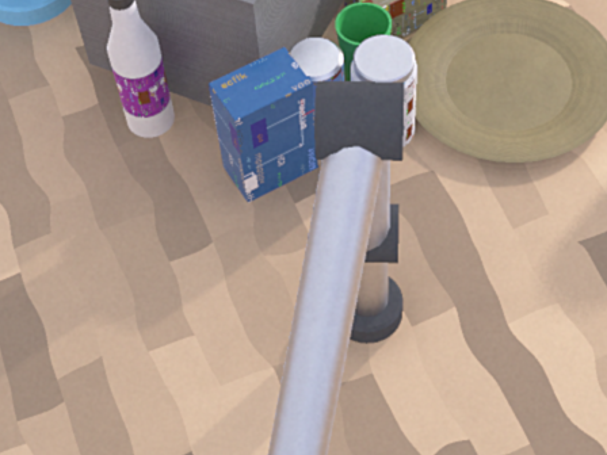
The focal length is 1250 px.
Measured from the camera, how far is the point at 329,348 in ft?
3.088

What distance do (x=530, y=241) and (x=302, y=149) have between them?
28.5cm

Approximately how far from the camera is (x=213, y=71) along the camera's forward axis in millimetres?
1506

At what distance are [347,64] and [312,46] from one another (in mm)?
87

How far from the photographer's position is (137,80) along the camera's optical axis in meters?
1.458

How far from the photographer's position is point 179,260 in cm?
145.1

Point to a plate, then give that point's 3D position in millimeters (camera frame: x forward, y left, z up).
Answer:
(512, 77), at (1567, -261, 187)

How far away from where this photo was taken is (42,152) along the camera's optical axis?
154.7cm

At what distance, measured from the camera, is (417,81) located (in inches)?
61.40

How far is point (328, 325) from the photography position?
93.8cm

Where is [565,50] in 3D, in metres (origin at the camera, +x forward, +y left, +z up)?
(1.582, -0.330, 0.223)

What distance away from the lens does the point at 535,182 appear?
1.485 metres

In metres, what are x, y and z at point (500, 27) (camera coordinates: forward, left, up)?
(1.609, -0.253, 0.256)
